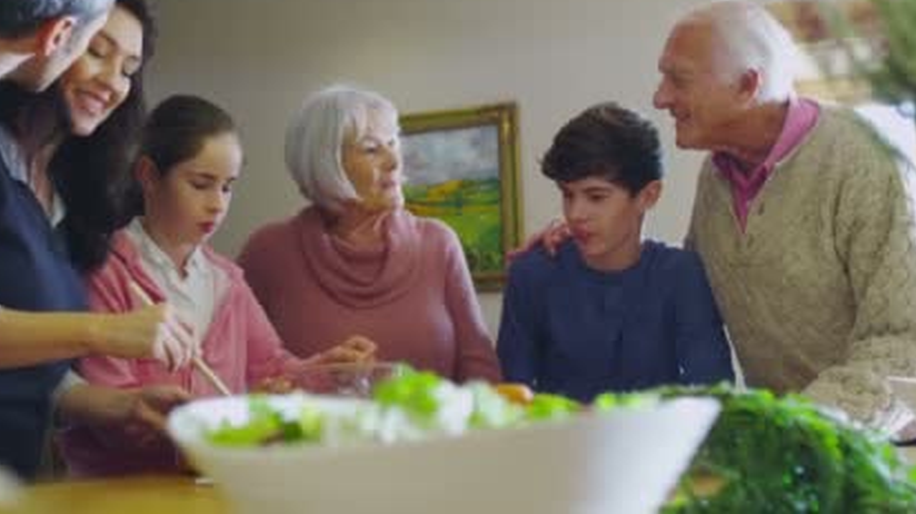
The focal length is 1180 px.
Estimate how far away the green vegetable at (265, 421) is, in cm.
58.4
